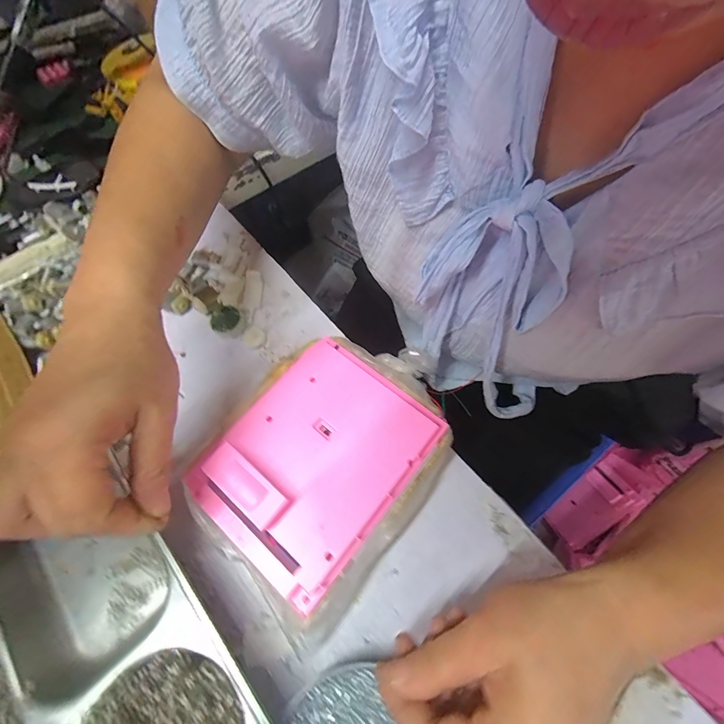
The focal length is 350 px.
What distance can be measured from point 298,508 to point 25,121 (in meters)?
0.688

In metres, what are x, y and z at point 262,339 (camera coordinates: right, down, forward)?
(-0.103, -0.023, 0.361)

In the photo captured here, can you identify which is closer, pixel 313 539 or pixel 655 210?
pixel 655 210

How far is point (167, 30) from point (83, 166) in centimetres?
32.2

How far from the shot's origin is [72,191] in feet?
1.480

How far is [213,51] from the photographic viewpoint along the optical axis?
0.746ft

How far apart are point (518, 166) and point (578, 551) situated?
716 millimetres

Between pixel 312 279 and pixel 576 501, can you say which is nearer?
pixel 576 501

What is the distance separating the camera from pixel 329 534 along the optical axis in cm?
23.1

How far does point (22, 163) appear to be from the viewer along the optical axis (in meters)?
0.491

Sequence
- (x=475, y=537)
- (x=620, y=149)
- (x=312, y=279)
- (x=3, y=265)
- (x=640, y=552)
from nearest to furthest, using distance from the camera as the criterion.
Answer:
(x=620, y=149) < (x=640, y=552) < (x=475, y=537) < (x=3, y=265) < (x=312, y=279)

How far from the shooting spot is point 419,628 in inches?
9.91

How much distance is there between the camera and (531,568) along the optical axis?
270mm

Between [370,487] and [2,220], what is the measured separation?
1.838 ft

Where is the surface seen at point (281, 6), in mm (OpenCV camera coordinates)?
(-46, -204, 201)

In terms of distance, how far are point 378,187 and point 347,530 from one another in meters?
0.242

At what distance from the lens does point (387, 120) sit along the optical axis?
22.1 centimetres

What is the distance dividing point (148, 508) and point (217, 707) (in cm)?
13.1

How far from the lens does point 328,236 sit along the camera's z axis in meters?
0.872

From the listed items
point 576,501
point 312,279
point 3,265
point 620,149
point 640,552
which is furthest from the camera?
point 312,279

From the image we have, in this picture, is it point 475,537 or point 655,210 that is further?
point 475,537

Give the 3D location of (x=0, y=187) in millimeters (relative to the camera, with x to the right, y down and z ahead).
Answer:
(-477, -231, 462)

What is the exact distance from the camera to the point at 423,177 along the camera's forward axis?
0.231 meters
